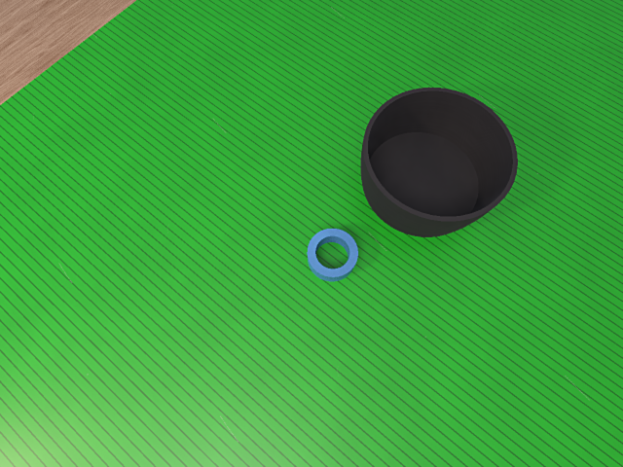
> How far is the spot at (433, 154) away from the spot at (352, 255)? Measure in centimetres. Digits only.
15
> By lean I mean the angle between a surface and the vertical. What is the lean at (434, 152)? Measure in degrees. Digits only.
90
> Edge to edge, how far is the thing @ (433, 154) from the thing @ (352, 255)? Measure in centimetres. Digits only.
4
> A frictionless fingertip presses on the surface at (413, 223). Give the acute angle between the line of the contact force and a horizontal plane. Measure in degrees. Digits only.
4
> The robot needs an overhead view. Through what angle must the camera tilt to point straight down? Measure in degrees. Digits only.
19
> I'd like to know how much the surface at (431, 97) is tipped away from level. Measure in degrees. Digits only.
88
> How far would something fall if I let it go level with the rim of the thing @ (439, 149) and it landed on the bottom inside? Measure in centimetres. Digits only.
6
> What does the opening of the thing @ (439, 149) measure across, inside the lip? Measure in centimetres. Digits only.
13
